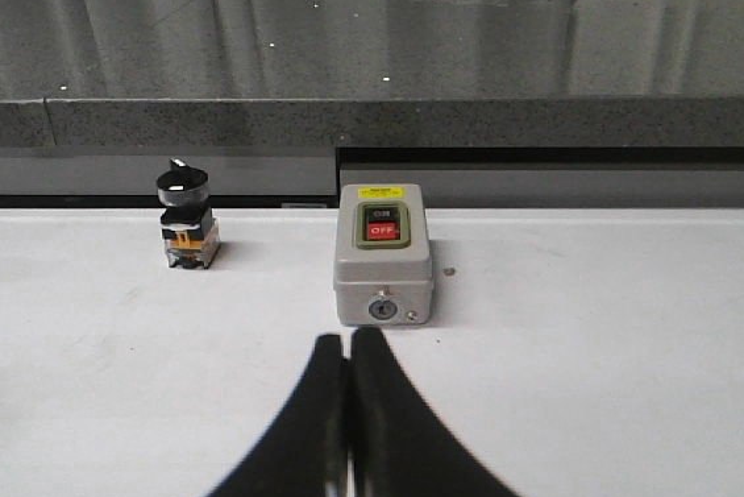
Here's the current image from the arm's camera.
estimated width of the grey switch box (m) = 0.056
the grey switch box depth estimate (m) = 0.374
